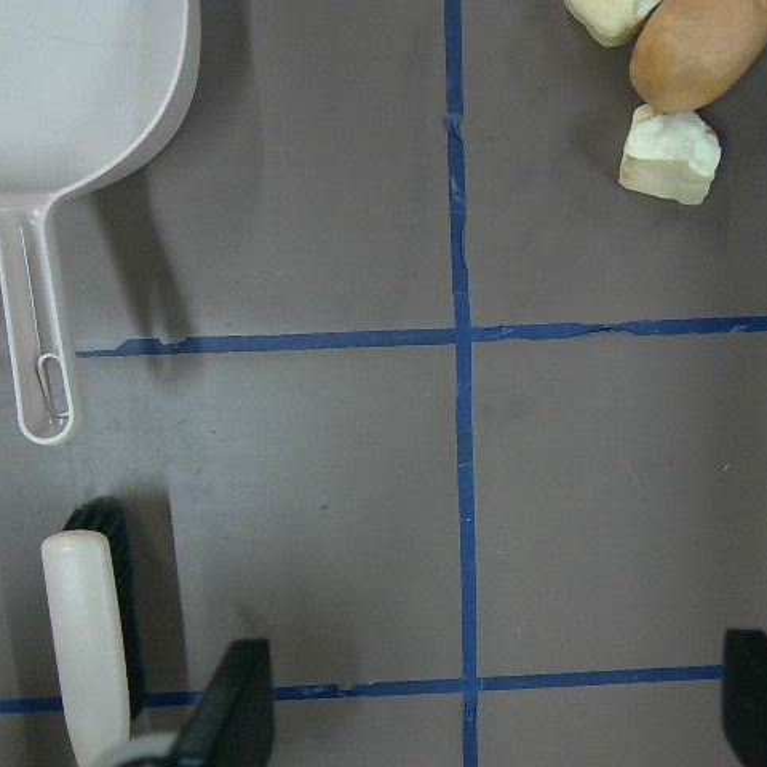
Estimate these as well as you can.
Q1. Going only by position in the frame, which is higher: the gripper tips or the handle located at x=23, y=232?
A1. The handle located at x=23, y=232.

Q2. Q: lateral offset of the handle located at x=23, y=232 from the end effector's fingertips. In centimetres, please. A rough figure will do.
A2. Left 23 centimetres.

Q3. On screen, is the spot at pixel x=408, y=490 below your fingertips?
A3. No.

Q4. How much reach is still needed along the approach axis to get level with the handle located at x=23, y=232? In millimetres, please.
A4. About 250 millimetres.

